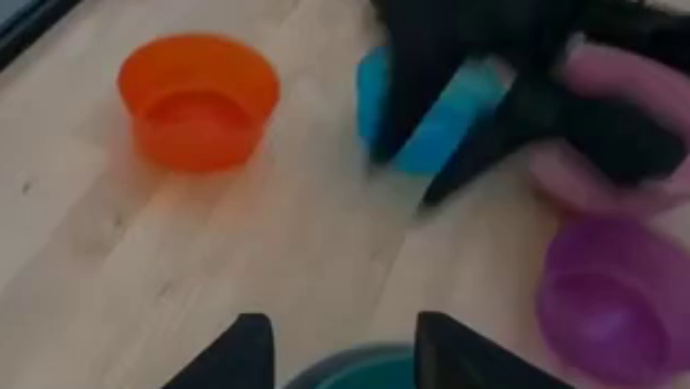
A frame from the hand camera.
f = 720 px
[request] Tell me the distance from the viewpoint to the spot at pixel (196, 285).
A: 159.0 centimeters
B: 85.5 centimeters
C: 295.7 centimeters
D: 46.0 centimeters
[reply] D
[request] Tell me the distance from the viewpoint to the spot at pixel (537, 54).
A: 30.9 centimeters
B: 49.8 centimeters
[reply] A
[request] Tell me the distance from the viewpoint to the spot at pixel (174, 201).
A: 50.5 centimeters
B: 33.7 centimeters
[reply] A
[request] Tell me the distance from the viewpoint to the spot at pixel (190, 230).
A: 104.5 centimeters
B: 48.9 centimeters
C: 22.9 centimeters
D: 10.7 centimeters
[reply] B
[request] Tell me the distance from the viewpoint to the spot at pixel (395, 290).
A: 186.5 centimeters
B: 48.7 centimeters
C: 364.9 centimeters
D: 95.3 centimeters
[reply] B
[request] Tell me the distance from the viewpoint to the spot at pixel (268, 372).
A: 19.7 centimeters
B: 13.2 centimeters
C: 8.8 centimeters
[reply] C
